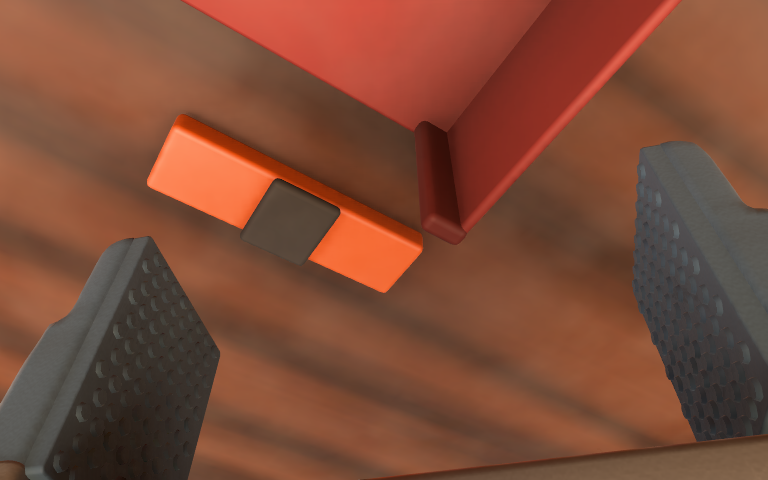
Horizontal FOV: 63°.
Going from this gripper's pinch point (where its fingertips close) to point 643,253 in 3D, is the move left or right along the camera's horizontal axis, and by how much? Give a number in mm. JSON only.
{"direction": "right", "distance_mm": 47}

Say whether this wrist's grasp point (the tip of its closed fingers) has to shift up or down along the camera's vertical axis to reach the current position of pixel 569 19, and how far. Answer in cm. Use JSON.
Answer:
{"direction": "up", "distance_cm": 5.9}

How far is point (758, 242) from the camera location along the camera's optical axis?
0.088 meters

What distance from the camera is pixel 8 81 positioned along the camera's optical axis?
0.184 metres

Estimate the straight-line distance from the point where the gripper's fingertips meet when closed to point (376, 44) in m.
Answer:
0.074

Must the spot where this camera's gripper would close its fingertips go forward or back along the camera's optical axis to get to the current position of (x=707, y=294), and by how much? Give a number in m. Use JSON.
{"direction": "back", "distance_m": 0.041}

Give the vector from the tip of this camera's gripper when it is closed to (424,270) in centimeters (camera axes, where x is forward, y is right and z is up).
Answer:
(10.1, 1.2, -0.6)

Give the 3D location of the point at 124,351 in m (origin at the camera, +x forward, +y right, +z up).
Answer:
(0.111, -0.046, -0.020)

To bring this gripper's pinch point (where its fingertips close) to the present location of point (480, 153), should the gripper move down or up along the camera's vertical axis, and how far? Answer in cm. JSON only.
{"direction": "up", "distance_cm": 2.8}

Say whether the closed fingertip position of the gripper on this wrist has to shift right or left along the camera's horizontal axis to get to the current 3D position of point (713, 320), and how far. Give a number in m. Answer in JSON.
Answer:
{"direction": "right", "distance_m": 0.043}

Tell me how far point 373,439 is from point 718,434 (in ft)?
0.744

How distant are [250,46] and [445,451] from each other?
21.8 cm

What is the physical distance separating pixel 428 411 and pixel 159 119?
6.91 inches

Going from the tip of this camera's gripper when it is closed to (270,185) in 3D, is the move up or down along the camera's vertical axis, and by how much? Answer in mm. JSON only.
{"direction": "up", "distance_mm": 22}

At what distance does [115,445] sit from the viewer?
0.336ft

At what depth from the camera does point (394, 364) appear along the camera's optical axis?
267 millimetres

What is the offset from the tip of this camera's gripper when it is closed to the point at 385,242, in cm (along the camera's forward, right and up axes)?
(7.9, -0.3, 0.4)

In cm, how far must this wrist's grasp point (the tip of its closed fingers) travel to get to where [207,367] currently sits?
5.0

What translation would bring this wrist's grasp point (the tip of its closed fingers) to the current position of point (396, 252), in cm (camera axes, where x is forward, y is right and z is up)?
(8.2, 0.1, 0.1)

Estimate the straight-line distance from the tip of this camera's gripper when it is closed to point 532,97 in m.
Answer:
0.055
